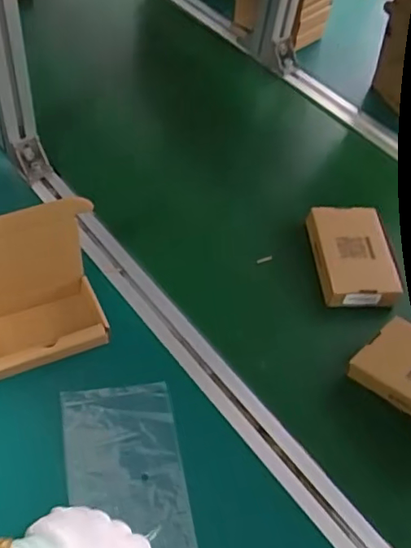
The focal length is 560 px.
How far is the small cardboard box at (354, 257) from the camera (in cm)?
66.4
